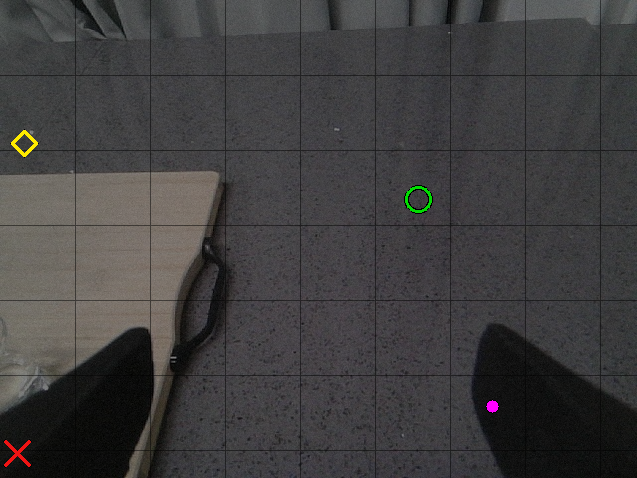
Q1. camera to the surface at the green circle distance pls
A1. About 17.1 inches.

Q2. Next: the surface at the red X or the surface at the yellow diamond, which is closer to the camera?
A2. The surface at the red X is nearer.

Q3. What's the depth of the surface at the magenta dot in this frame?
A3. I'd say 4.3 inches.

